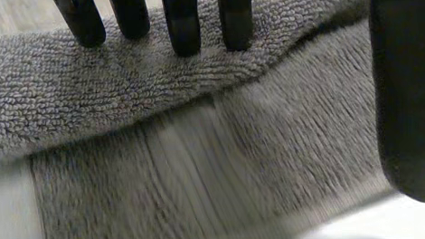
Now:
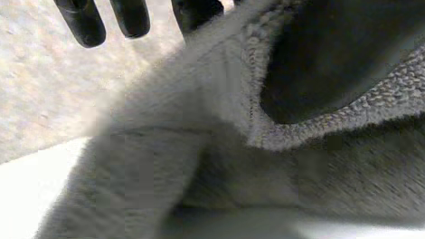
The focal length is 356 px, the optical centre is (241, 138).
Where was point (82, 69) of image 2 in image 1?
out of view
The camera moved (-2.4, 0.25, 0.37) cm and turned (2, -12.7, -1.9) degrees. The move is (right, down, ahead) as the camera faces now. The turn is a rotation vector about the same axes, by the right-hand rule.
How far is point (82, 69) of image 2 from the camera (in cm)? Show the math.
Match in image 1: out of view, so can't triangulate
Estimated depth ≈ 56.9 cm
